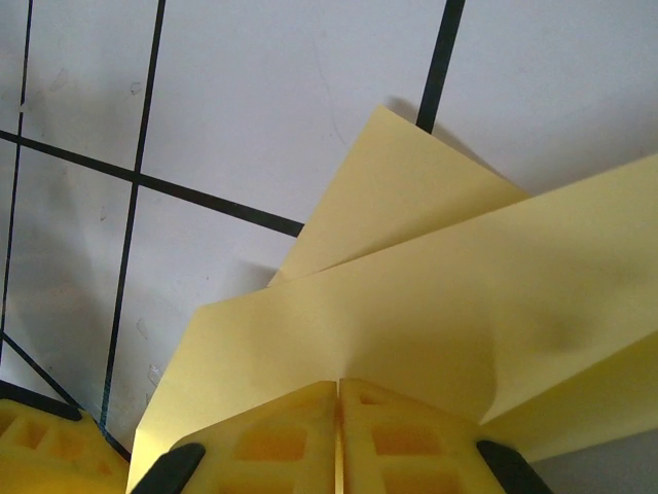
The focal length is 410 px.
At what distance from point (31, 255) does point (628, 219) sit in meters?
0.226

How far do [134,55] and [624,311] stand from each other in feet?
0.520

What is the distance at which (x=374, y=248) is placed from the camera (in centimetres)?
9.0

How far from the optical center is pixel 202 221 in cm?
12.3

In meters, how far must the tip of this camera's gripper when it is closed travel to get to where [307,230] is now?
0.041

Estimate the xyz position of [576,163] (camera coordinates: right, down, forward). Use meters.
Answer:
(0.043, -0.015, 0.070)

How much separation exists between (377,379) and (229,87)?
0.290 feet

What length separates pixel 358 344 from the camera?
88mm

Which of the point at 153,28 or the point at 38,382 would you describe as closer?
the point at 153,28

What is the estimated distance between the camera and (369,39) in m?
0.091

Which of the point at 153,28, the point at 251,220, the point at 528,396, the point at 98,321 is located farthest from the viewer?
the point at 98,321

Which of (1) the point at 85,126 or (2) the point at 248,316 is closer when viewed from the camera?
(2) the point at 248,316

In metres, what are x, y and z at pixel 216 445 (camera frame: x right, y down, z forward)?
(-0.018, 0.031, 0.064)

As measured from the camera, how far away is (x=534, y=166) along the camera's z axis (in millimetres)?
74

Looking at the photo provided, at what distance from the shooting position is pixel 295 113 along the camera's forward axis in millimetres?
103

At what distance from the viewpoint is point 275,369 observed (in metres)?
0.100

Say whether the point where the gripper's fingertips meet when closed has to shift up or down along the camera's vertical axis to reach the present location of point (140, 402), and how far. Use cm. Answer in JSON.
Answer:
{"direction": "down", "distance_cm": 1.9}

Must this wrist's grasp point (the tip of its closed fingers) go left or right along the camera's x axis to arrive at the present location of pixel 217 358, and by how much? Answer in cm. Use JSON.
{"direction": "left", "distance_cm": 3.3}

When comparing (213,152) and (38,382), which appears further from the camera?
(38,382)

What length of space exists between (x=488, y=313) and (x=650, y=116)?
4.1cm

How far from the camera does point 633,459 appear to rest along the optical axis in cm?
6.7

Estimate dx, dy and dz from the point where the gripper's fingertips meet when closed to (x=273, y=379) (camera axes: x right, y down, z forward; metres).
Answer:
(-0.016, -0.003, 0.007)

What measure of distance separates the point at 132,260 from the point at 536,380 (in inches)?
5.15

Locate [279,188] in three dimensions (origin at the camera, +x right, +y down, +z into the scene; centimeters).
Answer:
(-1.3, -1.6, 10.7)

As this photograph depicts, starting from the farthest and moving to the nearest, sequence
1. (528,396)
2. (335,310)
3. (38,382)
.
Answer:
1. (38,382)
2. (335,310)
3. (528,396)

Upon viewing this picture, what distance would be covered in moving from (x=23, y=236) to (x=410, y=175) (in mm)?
197

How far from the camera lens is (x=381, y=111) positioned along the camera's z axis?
0.090m
